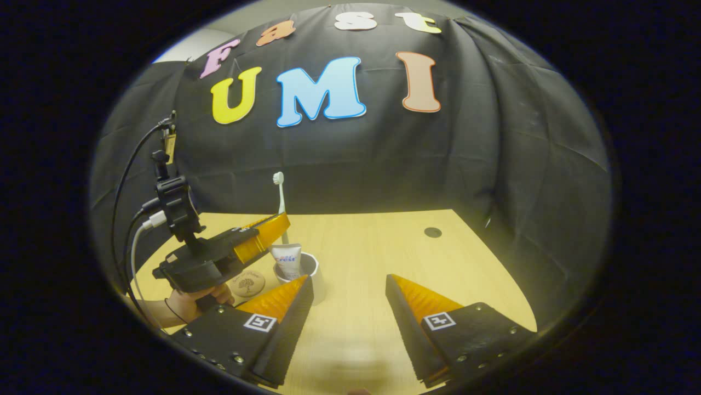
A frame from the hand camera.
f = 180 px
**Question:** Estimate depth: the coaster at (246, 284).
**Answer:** 29.2 centimetres.

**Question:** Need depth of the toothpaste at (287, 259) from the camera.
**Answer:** 21.7 centimetres.

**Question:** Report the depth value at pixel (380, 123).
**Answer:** 55.8 centimetres.

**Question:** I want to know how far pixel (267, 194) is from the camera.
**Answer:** 72.7 centimetres.

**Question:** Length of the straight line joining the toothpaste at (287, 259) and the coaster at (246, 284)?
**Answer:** 19.7 centimetres.

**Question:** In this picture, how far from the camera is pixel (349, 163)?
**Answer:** 63.5 centimetres.

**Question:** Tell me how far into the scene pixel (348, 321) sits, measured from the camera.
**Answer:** 23.1 centimetres.

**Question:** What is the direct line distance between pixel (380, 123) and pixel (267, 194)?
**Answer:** 57.9 centimetres.

